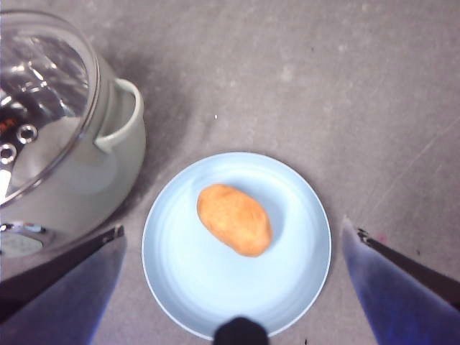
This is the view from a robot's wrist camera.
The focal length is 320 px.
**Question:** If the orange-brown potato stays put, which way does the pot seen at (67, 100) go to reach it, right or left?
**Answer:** right

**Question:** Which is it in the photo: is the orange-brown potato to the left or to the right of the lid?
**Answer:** right

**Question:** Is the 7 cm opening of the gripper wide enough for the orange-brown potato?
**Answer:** yes

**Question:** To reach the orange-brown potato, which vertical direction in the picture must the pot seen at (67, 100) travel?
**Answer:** down

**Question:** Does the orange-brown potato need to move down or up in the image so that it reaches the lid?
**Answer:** up

